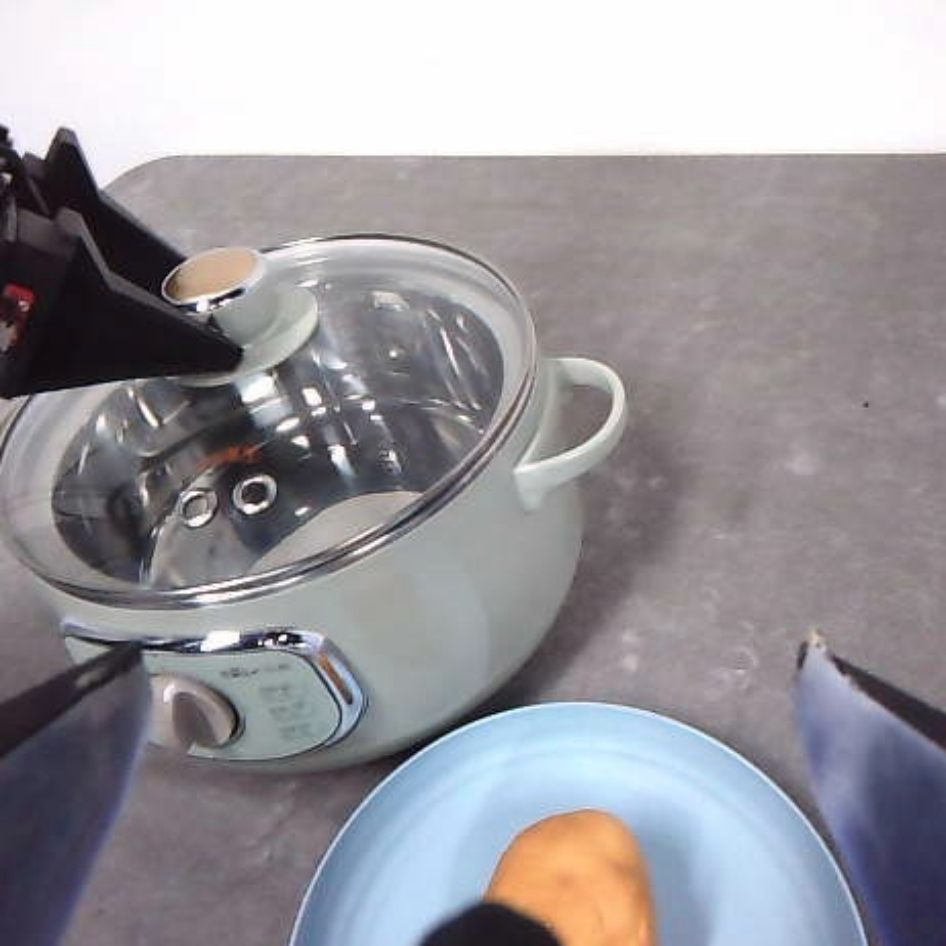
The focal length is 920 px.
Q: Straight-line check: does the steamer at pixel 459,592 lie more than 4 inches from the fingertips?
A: yes
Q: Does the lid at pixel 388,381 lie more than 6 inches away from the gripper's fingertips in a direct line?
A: yes
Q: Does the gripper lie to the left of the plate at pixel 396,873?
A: no
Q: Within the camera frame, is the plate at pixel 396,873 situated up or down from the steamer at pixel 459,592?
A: down
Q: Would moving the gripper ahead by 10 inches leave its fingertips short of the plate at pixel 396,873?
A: no
